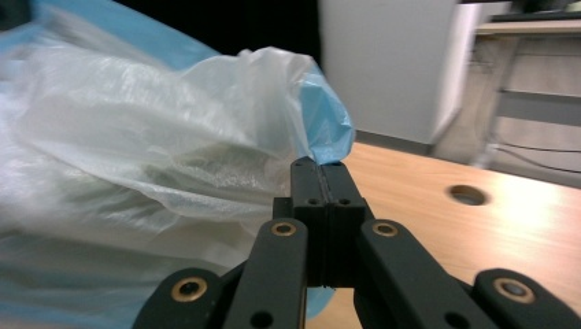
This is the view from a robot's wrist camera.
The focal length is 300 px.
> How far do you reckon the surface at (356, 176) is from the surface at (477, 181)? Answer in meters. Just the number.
0.169
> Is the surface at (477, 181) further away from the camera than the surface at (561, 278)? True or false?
true
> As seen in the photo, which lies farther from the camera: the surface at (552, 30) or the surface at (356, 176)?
surface at (552, 30)
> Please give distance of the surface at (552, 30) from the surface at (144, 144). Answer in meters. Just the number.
1.461
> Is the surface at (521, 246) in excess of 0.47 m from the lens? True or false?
false
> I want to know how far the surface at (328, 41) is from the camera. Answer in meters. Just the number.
1.837
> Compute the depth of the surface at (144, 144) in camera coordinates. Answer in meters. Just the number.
0.158
